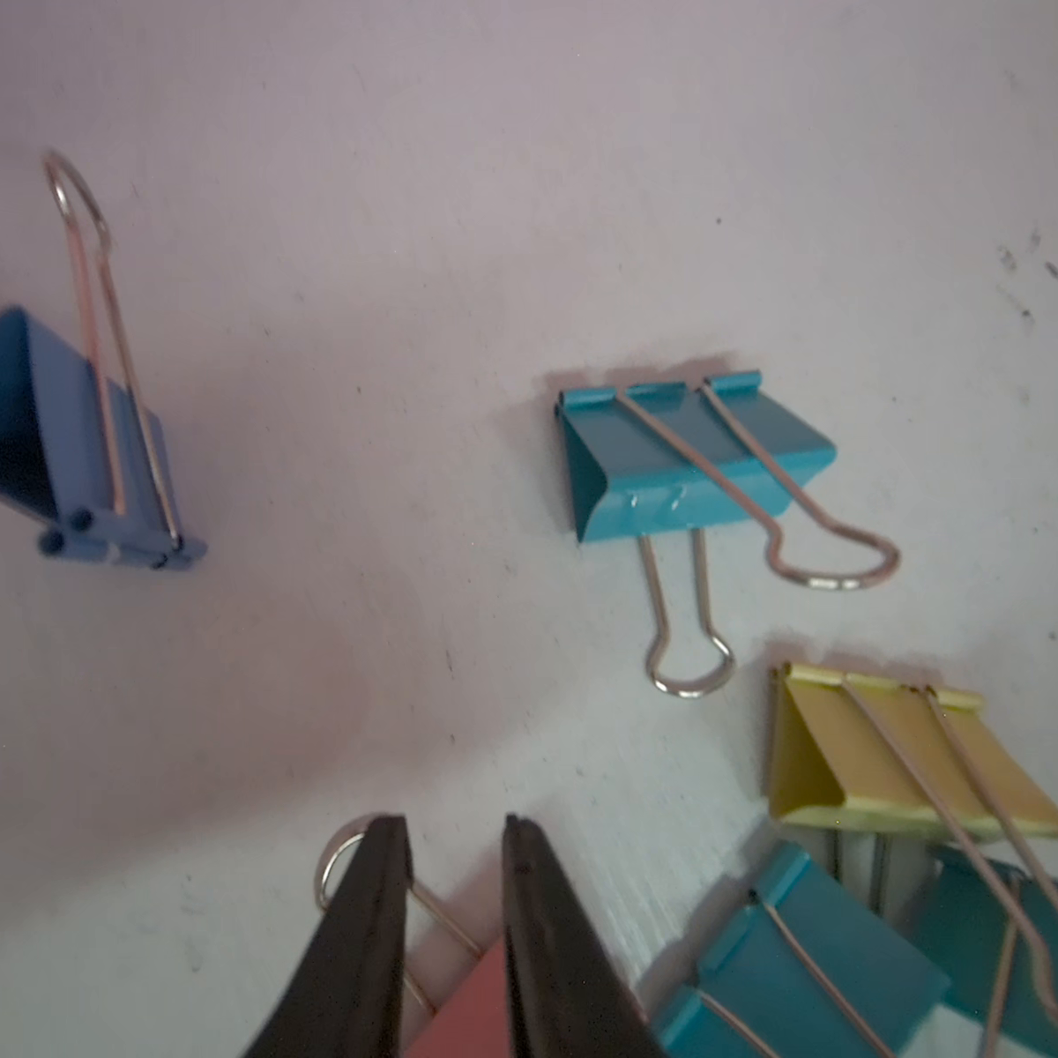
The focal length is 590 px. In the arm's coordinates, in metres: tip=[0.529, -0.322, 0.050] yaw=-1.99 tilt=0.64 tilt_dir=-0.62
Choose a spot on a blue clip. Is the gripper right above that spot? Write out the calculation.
Blue clip: at (808, 1016)
Where the gripper would land: (425, 790)
Error right in the image ≈ 0.077 m
Error up in the image ≈ -0.040 m
Image right, in the arm's axes = (cos(yaw), sin(yaw)) = (cos(-1.99), sin(-1.99)) = (-0.407, -0.913)
Image up, in the arm's axes = (-sin(yaw), cos(yaw)) = (0.913, -0.407)
Move = error right · image right + error up · image up = 0.077 · (-0.407, -0.913) + (-0.040) · (0.913, -0.407) = (-0.068, -0.054) m
Target = tip + move = (0.529, -0.322) + (-0.068, -0.054) = (0.461, -0.376) m
Distance to move = √((-0.068)² + (-0.054)²) = 0.087 m
Lined up (within 0.02 m)? 0.087 ≥ 0.02, so no
